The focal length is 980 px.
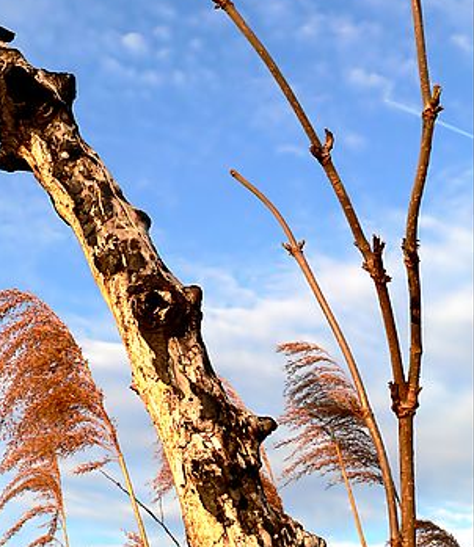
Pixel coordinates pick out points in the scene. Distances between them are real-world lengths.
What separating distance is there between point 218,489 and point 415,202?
1.42m

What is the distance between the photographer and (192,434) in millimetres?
2267

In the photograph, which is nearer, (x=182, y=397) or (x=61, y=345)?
(x=182, y=397)

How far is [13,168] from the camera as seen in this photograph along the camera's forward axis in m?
2.79

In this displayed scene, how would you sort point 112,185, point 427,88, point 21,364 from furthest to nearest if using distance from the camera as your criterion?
point 21,364, point 112,185, point 427,88

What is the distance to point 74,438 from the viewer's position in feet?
17.8

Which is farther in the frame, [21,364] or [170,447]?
[21,364]

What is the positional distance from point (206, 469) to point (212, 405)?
0.15m

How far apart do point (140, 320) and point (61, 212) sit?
17.4 inches

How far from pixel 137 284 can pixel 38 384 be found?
313 centimetres

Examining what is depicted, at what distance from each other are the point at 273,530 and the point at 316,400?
171 inches

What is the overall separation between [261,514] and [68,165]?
3.43 ft

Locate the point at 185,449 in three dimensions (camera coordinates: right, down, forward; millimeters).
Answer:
(-117, 398, 2260)

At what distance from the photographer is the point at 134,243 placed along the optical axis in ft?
8.18

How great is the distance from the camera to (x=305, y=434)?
6570mm

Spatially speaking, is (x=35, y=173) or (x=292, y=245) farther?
(x=35, y=173)

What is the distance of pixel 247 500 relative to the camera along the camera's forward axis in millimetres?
2228

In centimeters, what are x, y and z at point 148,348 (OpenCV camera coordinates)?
(-21, 18, 236)

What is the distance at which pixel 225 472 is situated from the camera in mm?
2238

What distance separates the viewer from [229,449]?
227 centimetres

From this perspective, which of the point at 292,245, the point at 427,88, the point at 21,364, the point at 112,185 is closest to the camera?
the point at 427,88

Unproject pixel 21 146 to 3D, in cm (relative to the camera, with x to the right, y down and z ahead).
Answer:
(-60, -35, 269)

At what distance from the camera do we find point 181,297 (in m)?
2.40
